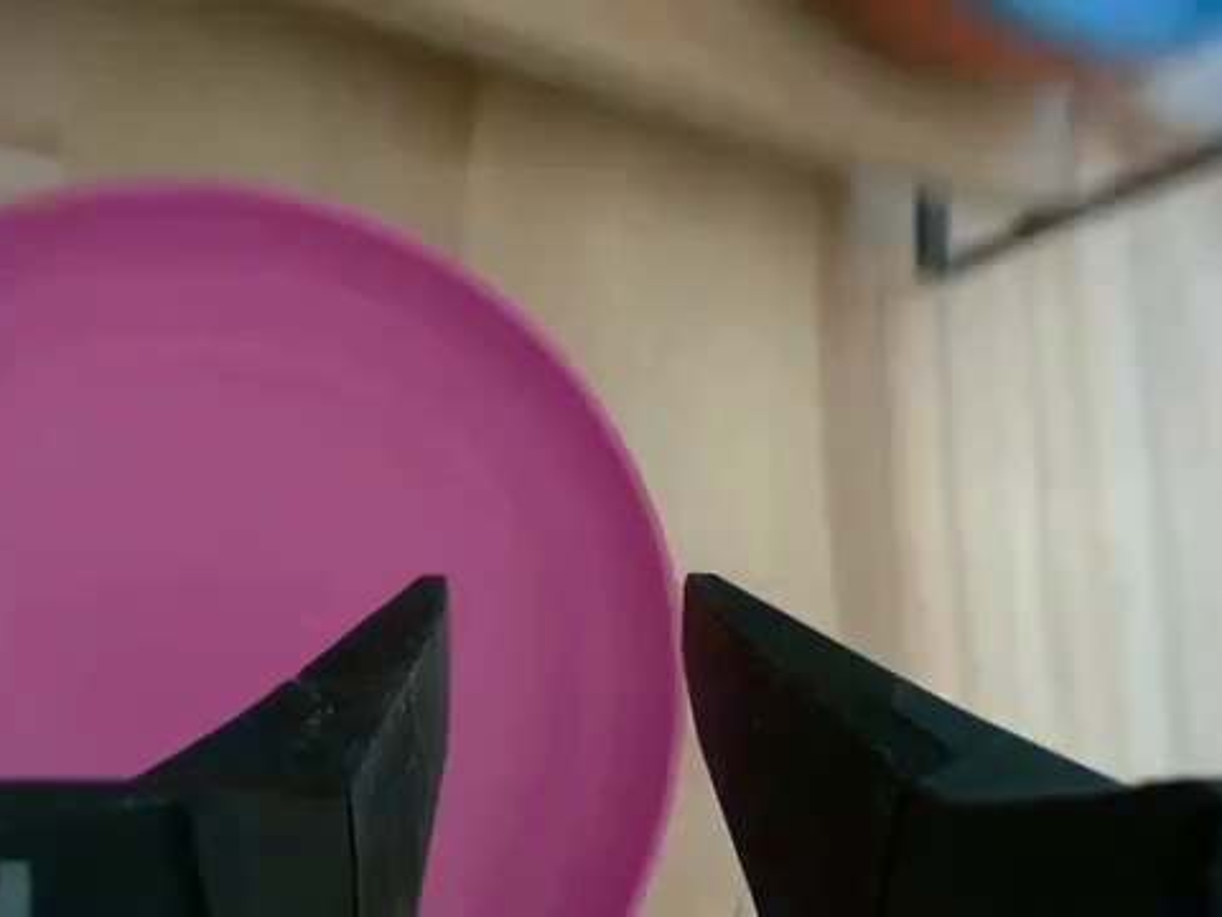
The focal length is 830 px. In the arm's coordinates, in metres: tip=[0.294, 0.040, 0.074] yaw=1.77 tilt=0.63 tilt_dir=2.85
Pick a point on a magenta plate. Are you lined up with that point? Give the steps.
Magenta plate: pixel (110, 436)
Where the gripper would land if lowered straight down: (415, 610)
Offset right in the picture ≈ -0.068 m
Offset up in the picture ≈ 0.036 m
Picture right, in the arm's axes = (cos(yaw), sin(yaw)) = (cos(1.77), sin(1.77)) = (-0.198, 0.980)
Picture up, in the arm's axes = (-sin(yaw), cos(yaw)) = (-0.980, -0.198)
Move = offset right × picture right + offset up × picture up = -0.068 × (-0.198, 0.980) + 0.036 × (-0.980, -0.198) = (-0.022, -0.074) m
Goal = tip + move = (0.294, 0.040) + (-0.022, -0.074) = (0.272, -0.034) m
Distance to move = √((-0.022)² + (-0.074)²) = 0.077 m
Lined up (within 0.02 m)? 0.077 ≥ 0.02, so no
